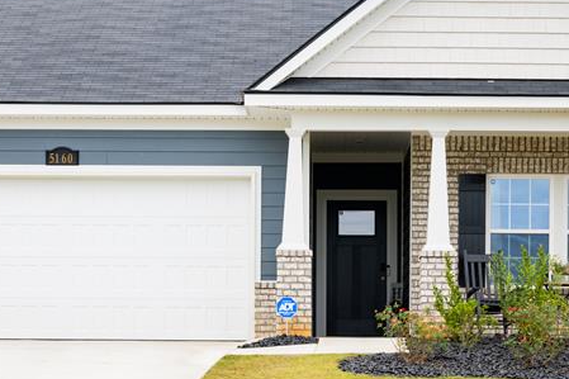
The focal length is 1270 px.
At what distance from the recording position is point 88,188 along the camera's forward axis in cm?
1695

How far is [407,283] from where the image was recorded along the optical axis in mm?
18158

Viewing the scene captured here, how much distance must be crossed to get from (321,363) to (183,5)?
27.7 feet

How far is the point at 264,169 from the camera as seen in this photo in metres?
16.8

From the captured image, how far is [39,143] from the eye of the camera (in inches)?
663

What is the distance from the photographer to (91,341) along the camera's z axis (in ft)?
54.8

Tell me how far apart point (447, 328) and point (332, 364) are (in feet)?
4.58

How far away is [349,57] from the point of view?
52.4 feet

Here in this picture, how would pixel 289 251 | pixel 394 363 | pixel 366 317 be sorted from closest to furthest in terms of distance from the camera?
pixel 394 363
pixel 289 251
pixel 366 317

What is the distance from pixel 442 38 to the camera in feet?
52.7

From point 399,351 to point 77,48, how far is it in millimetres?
7271

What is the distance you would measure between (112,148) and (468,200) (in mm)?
4722

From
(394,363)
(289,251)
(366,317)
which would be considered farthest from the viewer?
(366,317)

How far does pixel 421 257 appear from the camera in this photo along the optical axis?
15607 mm

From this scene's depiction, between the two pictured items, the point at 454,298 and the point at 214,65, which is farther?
the point at 214,65

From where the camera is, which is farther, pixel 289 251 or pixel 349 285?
pixel 349 285

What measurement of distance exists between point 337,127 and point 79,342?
4370mm

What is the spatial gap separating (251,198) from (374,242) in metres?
2.89

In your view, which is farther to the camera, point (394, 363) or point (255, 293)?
point (255, 293)

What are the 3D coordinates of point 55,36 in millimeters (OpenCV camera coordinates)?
(-3424, -2288, 18831)

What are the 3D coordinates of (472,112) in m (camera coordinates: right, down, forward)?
(2.31, -0.95, 15.64)

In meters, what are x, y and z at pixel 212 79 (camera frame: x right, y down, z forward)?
(-0.99, -1.51, 17.28)

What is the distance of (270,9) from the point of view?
20.1 m
